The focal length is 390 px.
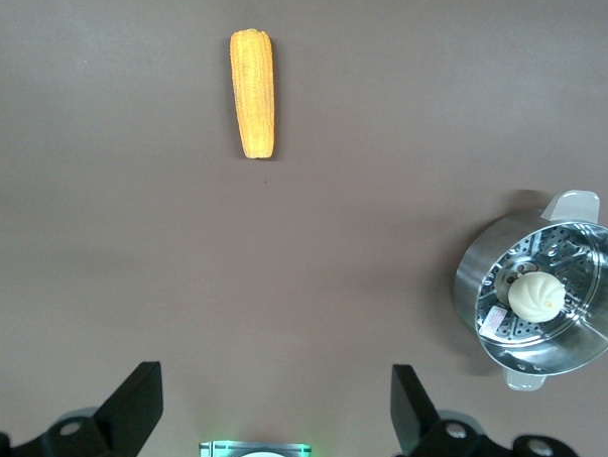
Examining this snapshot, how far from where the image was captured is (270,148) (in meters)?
0.51

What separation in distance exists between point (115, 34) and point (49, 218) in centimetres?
27.1

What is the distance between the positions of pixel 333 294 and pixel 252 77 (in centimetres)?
33.6

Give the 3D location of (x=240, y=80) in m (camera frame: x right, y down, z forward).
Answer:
(-0.078, -0.182, 0.478)

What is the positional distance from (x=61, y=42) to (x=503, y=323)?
76.1cm

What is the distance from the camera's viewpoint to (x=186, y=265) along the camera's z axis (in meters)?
0.59

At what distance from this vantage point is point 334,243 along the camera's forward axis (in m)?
0.59

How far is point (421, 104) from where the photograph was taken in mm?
534

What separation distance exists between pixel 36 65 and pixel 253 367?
0.53 m

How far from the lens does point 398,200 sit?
57.3 cm

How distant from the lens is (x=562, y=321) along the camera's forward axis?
2.056 feet

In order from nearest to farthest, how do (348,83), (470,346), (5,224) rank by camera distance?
(348,83), (5,224), (470,346)

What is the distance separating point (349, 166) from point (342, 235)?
0.336 ft

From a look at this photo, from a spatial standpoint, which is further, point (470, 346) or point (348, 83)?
point (470, 346)

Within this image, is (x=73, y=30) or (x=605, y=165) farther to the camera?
(x=605, y=165)

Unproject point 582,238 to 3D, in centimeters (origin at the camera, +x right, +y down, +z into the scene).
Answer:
(42.3, 1.5, 58.5)

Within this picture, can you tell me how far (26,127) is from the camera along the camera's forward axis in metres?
0.52

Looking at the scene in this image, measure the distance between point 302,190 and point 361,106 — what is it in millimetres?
140

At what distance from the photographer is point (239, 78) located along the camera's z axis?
47.8 centimetres

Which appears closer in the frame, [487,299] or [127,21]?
[127,21]

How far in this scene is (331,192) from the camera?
565 millimetres

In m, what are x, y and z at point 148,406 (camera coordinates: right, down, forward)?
(-0.055, 0.063, 0.138)

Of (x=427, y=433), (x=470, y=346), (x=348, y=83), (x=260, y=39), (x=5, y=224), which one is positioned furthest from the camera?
(x=470, y=346)
